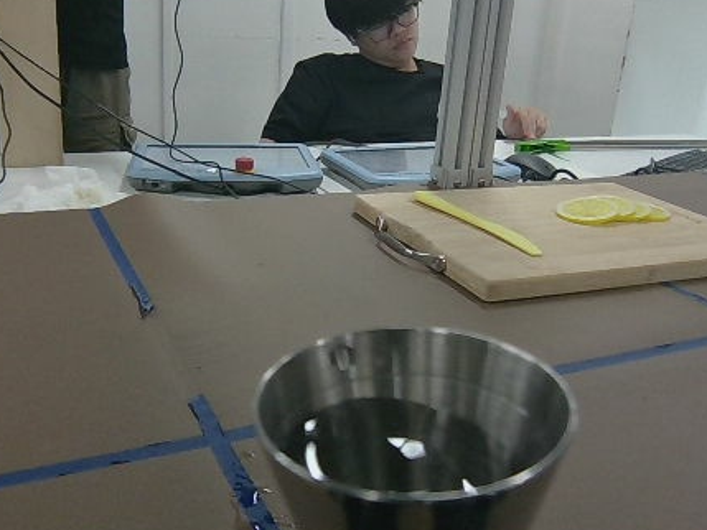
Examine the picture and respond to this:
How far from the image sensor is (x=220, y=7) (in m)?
2.568

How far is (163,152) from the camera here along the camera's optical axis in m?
1.265

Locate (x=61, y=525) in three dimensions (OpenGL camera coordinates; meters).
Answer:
(-0.118, -0.105, -0.311)

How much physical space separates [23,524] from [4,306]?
0.226m

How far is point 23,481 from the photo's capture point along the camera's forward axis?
33.6 centimetres

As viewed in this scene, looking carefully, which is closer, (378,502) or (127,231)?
(378,502)

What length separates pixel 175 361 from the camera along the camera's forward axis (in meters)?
0.448

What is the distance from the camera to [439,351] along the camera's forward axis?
0.772 ft

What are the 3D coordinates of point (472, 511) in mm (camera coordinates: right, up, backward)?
(27, -56, -177)

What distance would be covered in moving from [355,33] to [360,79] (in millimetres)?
108

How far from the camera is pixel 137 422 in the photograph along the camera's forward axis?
38.6cm

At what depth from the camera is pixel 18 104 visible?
3.910 ft

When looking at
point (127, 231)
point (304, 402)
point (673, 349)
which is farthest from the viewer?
point (127, 231)

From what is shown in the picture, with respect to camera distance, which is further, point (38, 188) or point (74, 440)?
point (38, 188)

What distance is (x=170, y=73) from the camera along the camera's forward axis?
2565mm

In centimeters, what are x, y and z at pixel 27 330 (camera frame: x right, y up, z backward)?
(-20.0, -4.0, -47.0)

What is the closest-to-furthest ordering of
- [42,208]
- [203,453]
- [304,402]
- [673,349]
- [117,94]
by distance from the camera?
[304,402], [203,453], [673,349], [42,208], [117,94]

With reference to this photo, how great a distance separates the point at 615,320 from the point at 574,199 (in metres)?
0.231

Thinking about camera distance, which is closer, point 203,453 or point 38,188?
point 203,453

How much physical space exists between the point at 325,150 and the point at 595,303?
84.8 cm

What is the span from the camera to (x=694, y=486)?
0.368 metres

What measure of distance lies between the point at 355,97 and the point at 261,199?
41.90 inches

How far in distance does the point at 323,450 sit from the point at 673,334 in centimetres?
38.4
